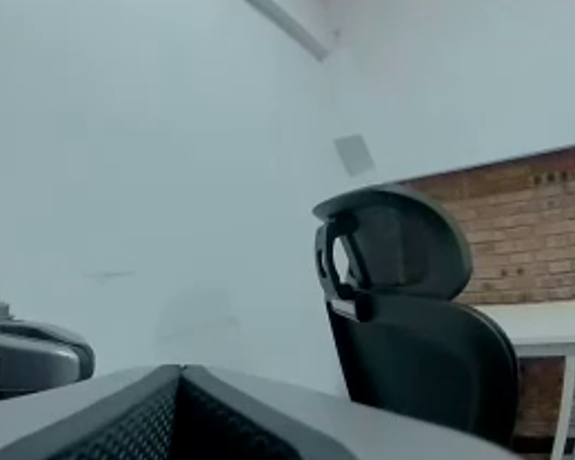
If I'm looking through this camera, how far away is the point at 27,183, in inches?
19.7 in
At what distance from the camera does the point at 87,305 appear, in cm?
57.3 cm
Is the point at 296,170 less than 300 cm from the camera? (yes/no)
yes
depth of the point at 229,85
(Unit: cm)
108.0 cm
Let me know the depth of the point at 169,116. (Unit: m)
0.834 m
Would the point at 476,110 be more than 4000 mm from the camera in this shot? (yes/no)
no
